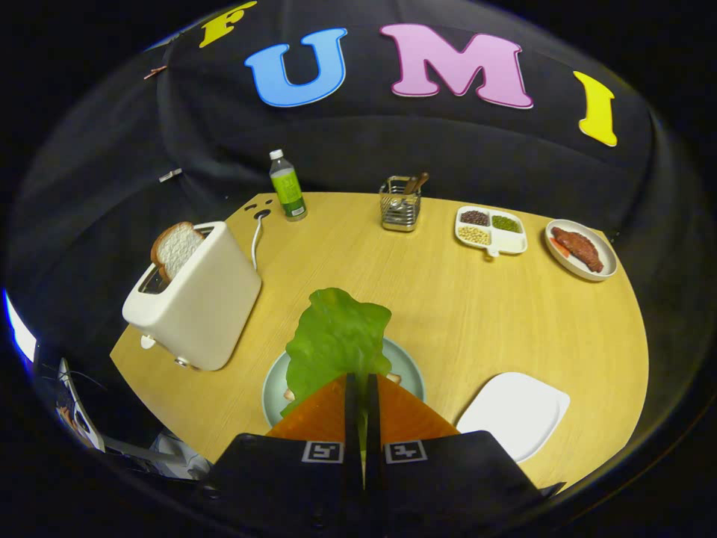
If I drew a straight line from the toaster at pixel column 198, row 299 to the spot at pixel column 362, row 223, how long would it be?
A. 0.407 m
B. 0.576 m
A
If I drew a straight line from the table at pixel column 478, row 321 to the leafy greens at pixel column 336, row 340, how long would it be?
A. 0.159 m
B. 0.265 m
B
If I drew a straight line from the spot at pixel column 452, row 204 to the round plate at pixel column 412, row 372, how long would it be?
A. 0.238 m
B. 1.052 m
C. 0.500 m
C
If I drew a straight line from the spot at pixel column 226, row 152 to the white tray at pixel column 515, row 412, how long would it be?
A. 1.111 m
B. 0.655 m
A
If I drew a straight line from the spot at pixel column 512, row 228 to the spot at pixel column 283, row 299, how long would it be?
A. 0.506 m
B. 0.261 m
A
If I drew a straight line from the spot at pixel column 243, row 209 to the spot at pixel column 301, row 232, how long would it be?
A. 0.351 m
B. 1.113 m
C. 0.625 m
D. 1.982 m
A
